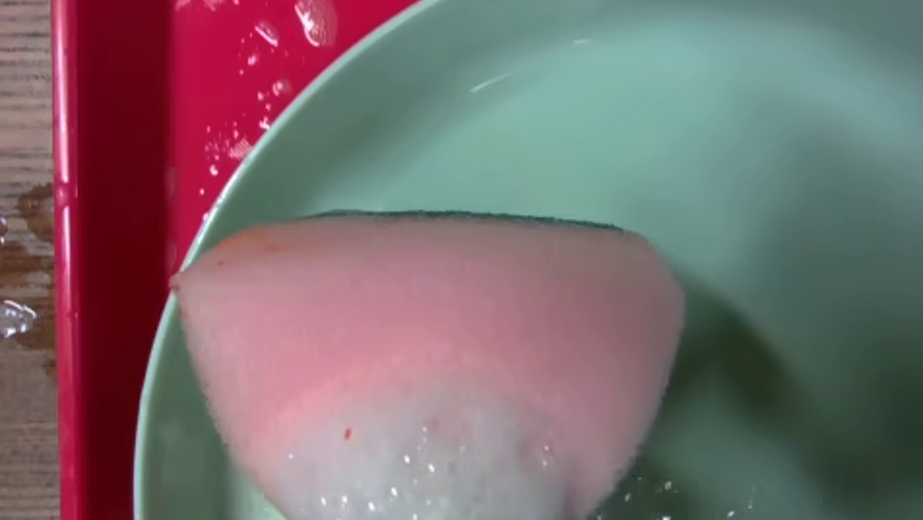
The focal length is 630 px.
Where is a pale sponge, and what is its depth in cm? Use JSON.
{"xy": [435, 350], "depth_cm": 7.3}
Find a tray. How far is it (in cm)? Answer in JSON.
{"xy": [198, 33], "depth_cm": 12.0}
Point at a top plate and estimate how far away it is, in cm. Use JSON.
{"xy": [788, 107], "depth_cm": 10.7}
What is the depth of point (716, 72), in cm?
10.5
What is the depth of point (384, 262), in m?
0.078
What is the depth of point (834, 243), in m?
0.114
